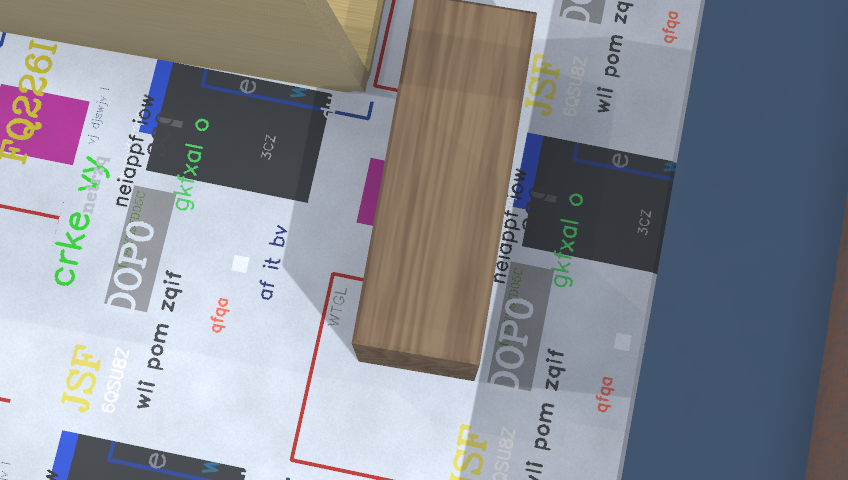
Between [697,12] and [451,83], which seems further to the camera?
[697,12]

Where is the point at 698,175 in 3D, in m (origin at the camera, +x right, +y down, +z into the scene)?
(0.251, -0.059, 1.292)

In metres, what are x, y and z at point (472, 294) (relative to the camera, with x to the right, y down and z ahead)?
(0.017, 0.019, 0.504)

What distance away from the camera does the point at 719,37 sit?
51.95 inches

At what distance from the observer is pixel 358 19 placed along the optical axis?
574mm

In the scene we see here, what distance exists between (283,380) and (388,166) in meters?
0.101

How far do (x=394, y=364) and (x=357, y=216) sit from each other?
6.4 cm

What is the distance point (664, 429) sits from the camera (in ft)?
4.086

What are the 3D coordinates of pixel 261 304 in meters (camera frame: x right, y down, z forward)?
(-0.065, 0.026, 0.562)

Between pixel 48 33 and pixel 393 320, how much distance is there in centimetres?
18.7

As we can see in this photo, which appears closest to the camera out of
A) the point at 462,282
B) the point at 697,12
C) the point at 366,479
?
the point at 462,282

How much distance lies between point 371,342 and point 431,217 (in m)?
0.050

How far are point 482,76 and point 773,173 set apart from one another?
0.828 m

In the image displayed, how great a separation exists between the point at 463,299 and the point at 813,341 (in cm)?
83.1

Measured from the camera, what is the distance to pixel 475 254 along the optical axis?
0.507 m

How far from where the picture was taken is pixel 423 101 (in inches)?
20.44

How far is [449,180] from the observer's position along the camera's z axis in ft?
1.683

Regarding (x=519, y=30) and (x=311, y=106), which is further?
(x=311, y=106)

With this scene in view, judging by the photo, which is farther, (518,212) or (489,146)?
(518,212)

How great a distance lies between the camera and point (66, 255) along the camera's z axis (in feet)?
1.856

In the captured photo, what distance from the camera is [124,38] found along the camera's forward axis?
0.530 meters

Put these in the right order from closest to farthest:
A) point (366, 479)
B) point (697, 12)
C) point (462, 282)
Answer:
point (462, 282) → point (366, 479) → point (697, 12)

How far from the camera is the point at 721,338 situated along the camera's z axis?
1.262 m
